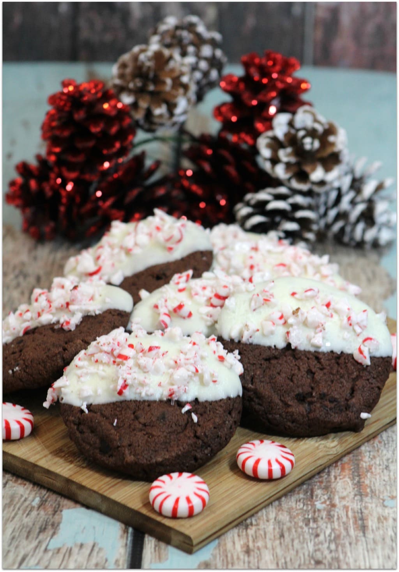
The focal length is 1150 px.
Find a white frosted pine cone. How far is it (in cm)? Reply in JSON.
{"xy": [304, 151], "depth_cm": 61.3}
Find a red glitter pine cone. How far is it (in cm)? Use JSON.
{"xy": [212, 182], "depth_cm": 65.3}
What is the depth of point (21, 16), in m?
0.855
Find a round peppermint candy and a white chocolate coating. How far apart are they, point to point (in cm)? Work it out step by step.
Round peppermint candy: at (179, 494), depth ~ 39.0 cm
White chocolate coating: at (150, 369), depth ~ 41.7 cm
Offset across the image ~ 4.2 cm
Depth offset = 41.7 - 39.0 = 2.7 cm
Total distance = sqrt(offset across the image**2 + depth offset**2) = sqrt(4.2**2 + 2.7**2) = 5.0 cm
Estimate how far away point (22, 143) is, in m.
0.791
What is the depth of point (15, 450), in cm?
42.5
